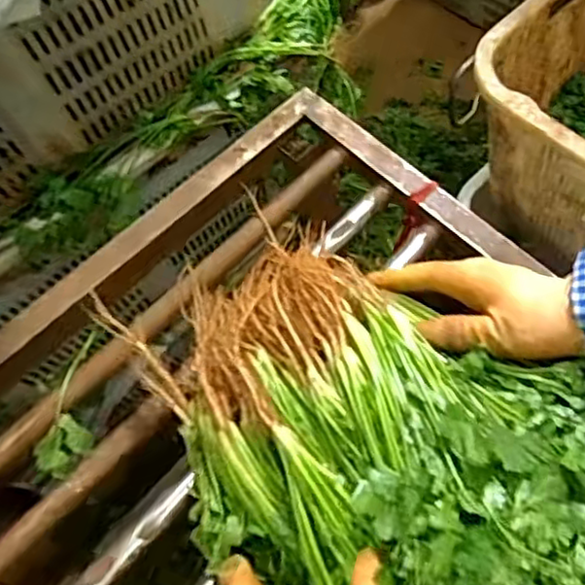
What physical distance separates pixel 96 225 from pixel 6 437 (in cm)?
25.7

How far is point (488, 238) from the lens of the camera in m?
0.540

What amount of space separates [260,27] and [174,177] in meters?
0.215

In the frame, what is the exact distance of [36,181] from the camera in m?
0.748

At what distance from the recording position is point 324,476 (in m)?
0.433

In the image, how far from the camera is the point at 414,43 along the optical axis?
66.05 inches

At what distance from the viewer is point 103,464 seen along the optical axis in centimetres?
54.9

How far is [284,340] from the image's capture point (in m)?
0.493

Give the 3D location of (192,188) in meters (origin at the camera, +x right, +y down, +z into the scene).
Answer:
(-0.084, -0.097, 0.610)

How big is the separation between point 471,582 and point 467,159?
1.141m

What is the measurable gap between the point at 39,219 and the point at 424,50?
1.248 meters

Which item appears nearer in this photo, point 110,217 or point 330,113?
point 330,113

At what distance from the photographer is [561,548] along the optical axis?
0.384 m

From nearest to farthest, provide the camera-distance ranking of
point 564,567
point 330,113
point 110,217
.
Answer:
1. point 564,567
2. point 330,113
3. point 110,217

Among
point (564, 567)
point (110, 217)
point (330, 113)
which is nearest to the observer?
point (564, 567)

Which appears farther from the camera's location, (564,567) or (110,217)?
(110,217)

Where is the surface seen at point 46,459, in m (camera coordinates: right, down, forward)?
(-0.167, 0.108, 0.568)

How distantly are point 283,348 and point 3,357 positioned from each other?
0.234 m

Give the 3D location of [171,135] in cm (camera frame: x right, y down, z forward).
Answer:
(-13.3, -18.3, 77.3)

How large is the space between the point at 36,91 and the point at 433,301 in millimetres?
430

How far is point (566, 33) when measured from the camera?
0.865 m

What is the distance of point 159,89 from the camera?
769mm
